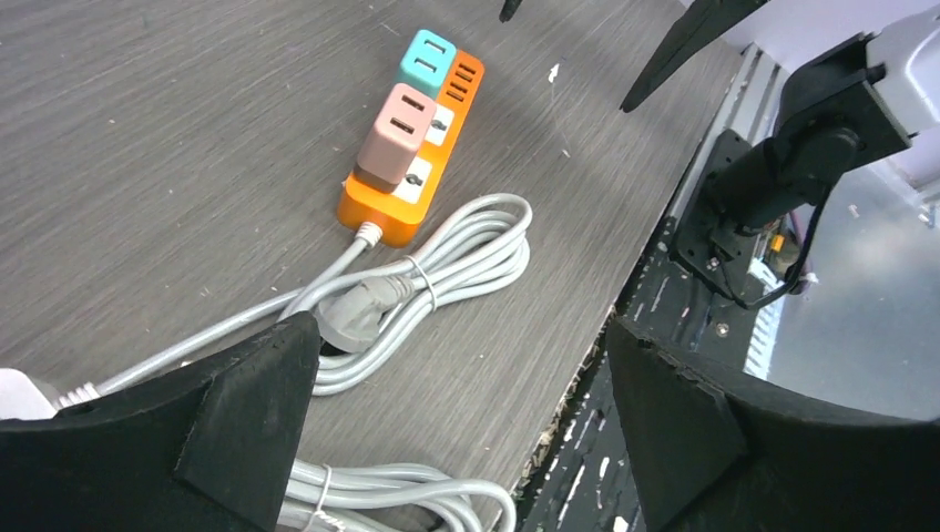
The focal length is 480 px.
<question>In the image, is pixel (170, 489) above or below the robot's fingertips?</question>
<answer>below</answer>
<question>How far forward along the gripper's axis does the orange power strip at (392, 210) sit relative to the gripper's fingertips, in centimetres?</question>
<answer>11.8 centimetres</answer>
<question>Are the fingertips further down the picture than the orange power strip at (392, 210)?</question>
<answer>yes</answer>
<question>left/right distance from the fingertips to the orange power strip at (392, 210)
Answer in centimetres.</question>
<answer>4.1 centimetres left</answer>
